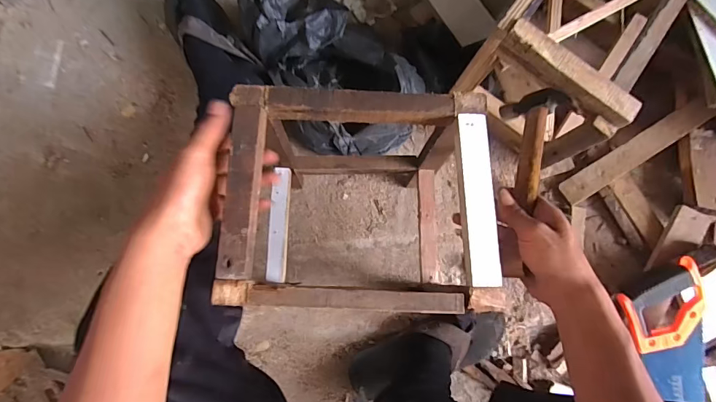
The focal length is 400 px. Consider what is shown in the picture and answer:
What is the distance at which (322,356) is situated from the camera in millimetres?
695

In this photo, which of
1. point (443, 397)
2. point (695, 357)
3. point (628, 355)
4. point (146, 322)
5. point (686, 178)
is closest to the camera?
point (146, 322)

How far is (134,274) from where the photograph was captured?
0.998ft

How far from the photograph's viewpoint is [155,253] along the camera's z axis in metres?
0.315

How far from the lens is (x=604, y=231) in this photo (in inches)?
28.59

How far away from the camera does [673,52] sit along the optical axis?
76.8cm

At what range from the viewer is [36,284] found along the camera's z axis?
2.197 ft

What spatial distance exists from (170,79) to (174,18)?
0.350 feet

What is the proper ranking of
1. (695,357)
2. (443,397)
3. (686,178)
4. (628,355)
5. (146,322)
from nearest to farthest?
1. (146,322)
2. (628,355)
3. (443,397)
4. (695,357)
5. (686,178)

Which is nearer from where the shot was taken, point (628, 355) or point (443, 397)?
point (628, 355)

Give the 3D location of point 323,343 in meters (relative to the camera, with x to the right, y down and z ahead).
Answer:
(-0.059, 0.244, 0.693)

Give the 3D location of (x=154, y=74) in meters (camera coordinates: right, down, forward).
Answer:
(-0.382, -0.238, 0.762)

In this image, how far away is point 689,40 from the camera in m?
0.730

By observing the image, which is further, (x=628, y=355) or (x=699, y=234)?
(x=699, y=234)

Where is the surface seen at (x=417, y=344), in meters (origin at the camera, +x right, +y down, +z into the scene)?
(0.090, 0.218, 0.616)

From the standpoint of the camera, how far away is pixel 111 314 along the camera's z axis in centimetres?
29.1

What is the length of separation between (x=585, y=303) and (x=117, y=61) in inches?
33.53

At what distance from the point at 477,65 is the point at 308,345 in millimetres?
531

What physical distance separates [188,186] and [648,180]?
0.831m

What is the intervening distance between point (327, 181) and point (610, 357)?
0.500 metres

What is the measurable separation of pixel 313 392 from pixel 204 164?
492 mm

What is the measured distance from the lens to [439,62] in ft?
2.349

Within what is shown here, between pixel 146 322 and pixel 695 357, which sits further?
pixel 695 357
